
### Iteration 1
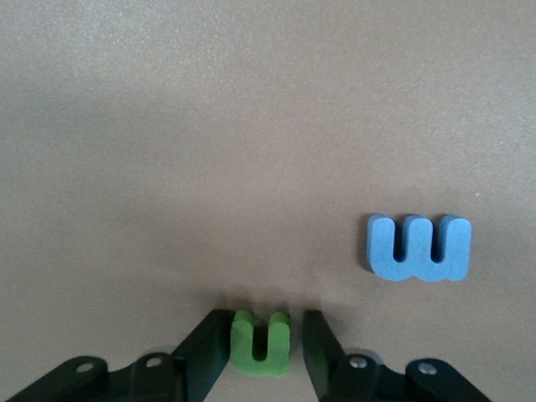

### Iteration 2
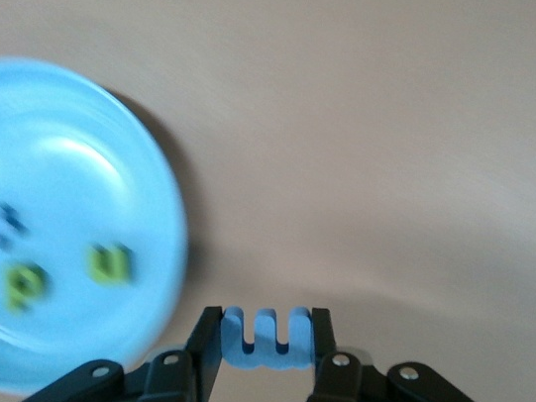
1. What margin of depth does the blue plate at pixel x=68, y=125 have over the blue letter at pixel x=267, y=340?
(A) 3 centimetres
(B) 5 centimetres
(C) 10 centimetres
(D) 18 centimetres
C

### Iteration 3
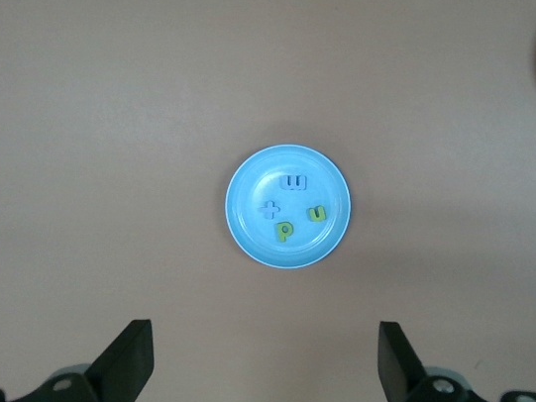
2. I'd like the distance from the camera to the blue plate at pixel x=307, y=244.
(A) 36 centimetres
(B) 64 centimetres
B
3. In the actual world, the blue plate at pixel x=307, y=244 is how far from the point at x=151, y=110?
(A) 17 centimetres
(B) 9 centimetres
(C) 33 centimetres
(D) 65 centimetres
C
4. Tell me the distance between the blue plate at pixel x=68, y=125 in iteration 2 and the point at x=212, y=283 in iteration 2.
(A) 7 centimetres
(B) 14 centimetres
B
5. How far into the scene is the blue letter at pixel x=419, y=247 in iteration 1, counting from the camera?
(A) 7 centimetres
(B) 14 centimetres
B
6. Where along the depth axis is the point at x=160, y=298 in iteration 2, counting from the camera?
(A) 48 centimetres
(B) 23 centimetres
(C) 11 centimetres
B
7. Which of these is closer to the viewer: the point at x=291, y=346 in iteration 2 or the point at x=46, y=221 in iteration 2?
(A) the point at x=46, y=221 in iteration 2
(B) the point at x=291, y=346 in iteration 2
B
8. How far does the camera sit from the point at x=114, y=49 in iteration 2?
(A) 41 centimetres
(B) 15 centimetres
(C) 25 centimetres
C
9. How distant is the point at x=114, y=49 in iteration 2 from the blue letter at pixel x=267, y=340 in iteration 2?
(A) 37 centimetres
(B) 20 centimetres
B
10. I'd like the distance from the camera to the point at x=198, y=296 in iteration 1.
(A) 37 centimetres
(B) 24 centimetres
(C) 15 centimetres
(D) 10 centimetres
C
